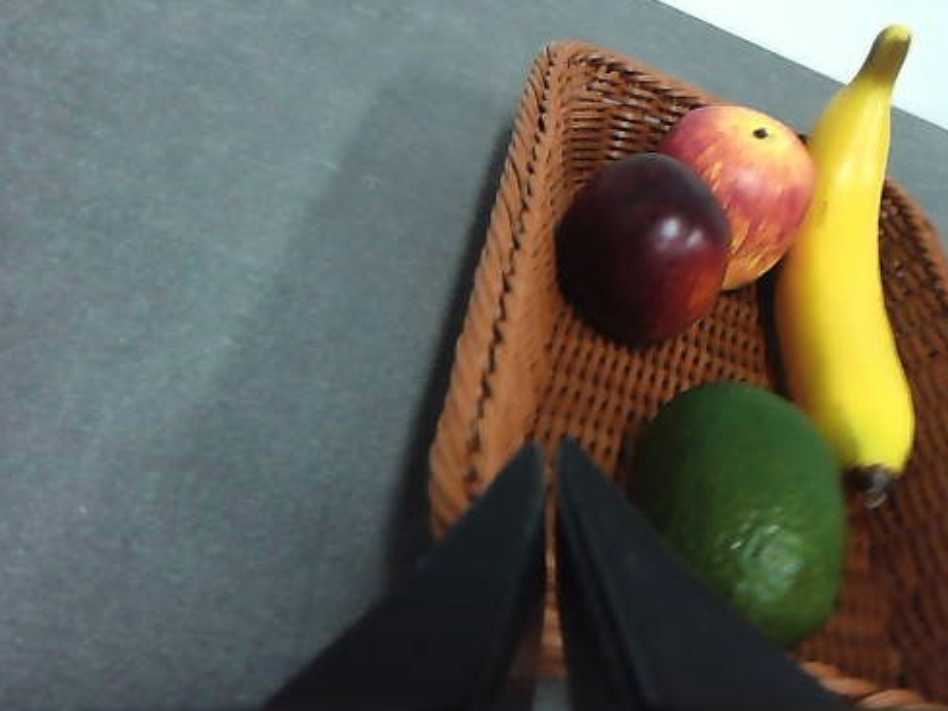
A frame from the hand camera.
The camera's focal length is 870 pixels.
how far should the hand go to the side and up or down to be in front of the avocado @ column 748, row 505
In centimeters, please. 4.8 cm to the right; 6.5 cm down
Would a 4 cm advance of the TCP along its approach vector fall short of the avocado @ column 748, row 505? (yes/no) yes
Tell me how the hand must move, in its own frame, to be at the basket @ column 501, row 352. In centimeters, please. 1.4 cm to the left; 2.9 cm down; 9.3 cm forward
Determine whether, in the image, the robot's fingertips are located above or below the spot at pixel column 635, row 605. above
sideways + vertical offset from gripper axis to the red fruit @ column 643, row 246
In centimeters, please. 3.1 cm to the right; 3.2 cm down
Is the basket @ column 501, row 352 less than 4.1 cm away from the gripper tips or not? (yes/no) no
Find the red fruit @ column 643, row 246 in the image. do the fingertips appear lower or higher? lower
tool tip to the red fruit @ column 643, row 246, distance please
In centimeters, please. 18.4 cm
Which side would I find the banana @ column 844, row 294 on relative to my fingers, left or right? right
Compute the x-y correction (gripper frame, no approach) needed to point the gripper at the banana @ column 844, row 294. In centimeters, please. 11.4 cm to the right; 6.4 cm down
